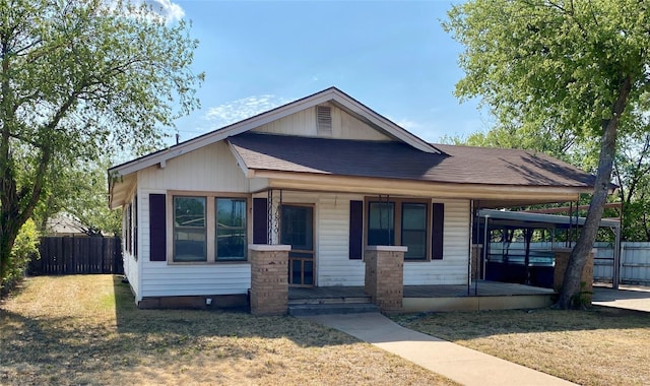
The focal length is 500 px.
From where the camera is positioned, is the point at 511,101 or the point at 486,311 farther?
the point at 511,101

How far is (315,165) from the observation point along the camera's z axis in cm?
950

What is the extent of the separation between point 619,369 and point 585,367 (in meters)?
0.40

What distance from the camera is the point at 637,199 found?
2523cm

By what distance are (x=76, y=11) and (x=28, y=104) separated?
190cm

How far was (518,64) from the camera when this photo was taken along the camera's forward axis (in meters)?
11.6

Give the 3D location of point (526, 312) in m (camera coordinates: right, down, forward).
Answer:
(4.33, 2.56, 10.67)

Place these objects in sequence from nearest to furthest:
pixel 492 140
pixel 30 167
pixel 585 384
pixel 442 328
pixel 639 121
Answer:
pixel 585 384 → pixel 442 328 → pixel 30 167 → pixel 639 121 → pixel 492 140

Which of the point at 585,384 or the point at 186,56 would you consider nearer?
the point at 585,384

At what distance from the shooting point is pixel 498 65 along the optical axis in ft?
40.5

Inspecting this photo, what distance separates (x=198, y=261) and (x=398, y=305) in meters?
4.23

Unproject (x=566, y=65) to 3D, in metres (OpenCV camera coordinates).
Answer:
(5.23, -2.76, 10.78)

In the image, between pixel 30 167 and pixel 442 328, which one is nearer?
pixel 442 328

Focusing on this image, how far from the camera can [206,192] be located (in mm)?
10430

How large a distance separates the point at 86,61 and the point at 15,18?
4.77 feet

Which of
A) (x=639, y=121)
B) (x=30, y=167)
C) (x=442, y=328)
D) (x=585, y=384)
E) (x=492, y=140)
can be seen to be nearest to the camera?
(x=585, y=384)

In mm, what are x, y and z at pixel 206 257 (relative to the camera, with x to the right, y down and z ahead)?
(-2492, 1358, 10477)

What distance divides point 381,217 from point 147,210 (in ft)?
17.2

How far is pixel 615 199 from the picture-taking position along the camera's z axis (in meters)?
26.8

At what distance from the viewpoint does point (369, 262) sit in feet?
33.8

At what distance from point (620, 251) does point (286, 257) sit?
13.7 meters

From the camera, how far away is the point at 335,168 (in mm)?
9523

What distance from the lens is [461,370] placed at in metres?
5.93
